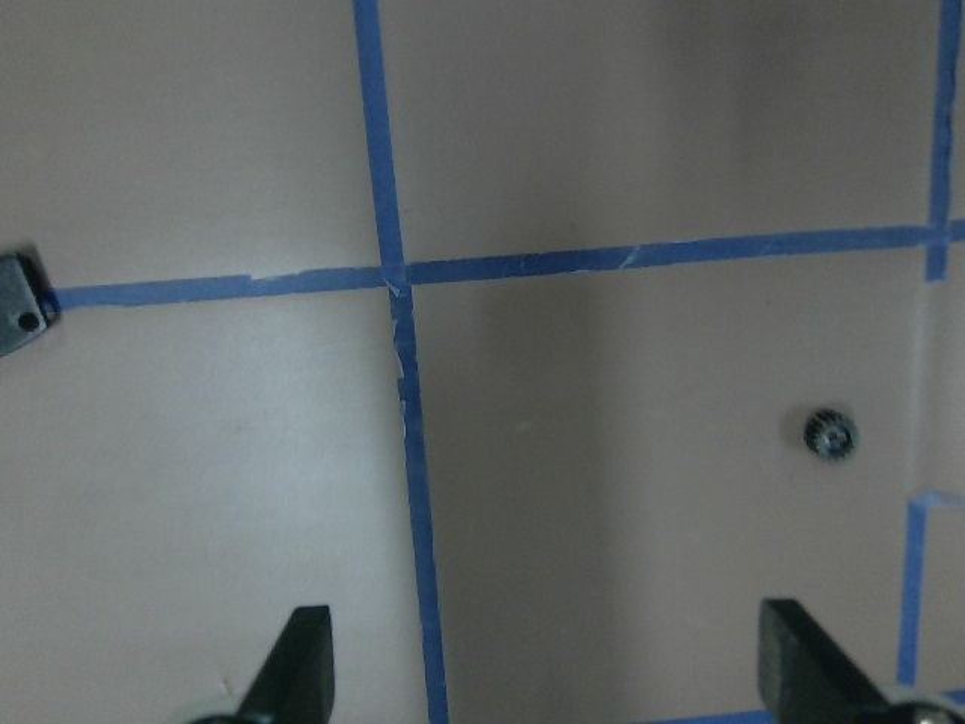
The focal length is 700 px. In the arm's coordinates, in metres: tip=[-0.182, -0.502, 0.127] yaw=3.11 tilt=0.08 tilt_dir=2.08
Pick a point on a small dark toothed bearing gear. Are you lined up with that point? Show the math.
Small dark toothed bearing gear: pixel (830, 430)
Spot straight below the gripper: (501, 424)
Offset right in the image ~ 0.154 m
Offset up in the image ~ -0.006 m
Image right, in the arm's axes = (cos(yaw), sin(yaw)) = (cos(3.11), sin(3.11)) = (-1.000, 0.032)
Image up, in the arm's axes = (-sin(yaw), cos(yaw)) = (-0.032, -1.000)
Move = offset right * image right + offset up * image up = 0.154 * (-1.000, 0.032) + (-0.006) * (-0.032, -1.000) = (-0.154, 0.011) m
Goal = tip + move = (-0.182, -0.502) + (-0.154, 0.011) = (-0.336, -0.491) m
Distance to move = sqrt((-0.154)**2 + 0.011**2) = 0.154 m
Lined up (within 0.02 m)? 0.154 >= 0.02, so no
